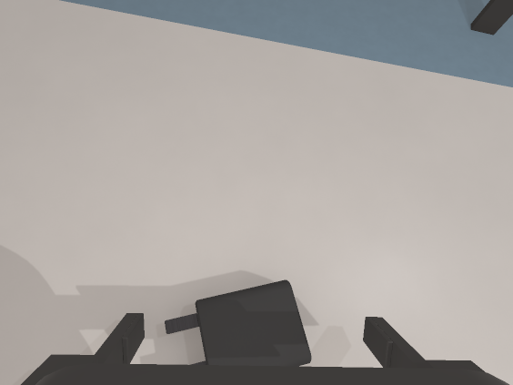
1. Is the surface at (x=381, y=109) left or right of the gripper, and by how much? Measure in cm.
right 9.1 cm
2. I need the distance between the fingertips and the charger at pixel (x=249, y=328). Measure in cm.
0.3 cm
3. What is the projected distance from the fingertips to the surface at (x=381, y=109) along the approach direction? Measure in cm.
8.7 cm
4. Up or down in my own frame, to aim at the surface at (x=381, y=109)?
up
